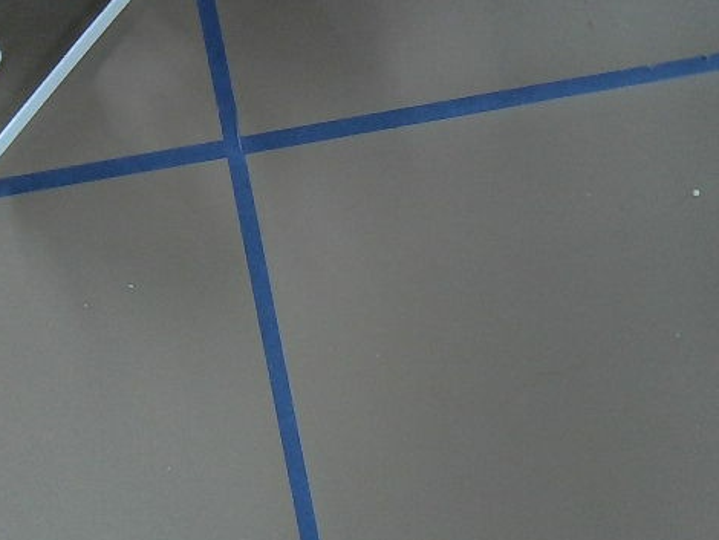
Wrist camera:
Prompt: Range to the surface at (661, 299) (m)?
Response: Its depth is about 0.402 m.

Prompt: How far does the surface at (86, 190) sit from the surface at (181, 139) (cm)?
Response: Close to 5.6 cm.

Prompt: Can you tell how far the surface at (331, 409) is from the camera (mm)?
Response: Its depth is about 383 mm.

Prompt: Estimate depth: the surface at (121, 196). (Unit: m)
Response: Looks like 0.369 m.

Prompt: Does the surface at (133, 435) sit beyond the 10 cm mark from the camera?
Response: yes

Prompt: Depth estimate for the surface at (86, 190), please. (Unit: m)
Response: Its depth is about 0.367 m.

